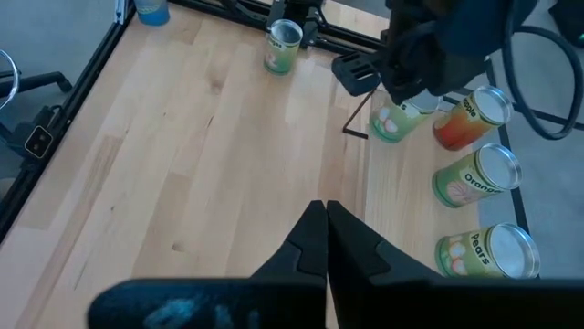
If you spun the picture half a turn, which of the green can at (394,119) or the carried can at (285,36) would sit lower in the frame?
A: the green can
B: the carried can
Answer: B
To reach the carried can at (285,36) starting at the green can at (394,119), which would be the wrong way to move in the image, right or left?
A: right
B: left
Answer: A
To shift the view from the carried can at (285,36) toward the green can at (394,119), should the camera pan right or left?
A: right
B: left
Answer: A
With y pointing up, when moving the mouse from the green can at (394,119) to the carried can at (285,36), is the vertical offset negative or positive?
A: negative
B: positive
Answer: B
